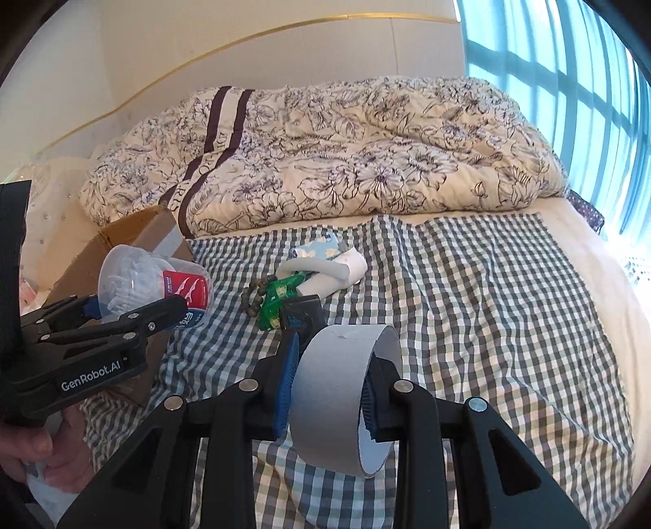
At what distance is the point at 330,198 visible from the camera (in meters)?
0.452

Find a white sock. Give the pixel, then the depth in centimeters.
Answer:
(326, 273), 33.0 centimeters

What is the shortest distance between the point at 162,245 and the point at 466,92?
79.8 centimetres

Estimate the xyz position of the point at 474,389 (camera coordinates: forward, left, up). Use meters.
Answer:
(0.205, -0.153, -0.119)

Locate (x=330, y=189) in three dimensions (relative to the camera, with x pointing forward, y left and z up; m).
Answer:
(0.453, -0.011, 0.157)

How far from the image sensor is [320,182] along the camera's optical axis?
18.28 inches

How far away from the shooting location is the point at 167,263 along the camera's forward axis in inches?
6.06

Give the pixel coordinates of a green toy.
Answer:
[277,297]

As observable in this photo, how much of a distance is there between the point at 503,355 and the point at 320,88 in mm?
887

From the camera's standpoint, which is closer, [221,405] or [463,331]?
[221,405]

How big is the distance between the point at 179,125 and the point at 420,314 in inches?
36.58

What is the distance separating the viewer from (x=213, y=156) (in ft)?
2.204

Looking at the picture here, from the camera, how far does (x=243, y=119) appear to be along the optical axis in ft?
2.399

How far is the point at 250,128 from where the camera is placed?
743 millimetres

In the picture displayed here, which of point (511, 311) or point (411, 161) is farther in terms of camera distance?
point (411, 161)

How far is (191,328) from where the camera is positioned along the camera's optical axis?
32.5 cm

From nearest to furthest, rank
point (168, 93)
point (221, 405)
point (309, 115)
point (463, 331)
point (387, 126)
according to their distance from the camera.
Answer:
1. point (221, 405)
2. point (463, 331)
3. point (387, 126)
4. point (309, 115)
5. point (168, 93)

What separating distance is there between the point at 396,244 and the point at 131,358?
346 mm

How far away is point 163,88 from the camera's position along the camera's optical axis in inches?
36.19
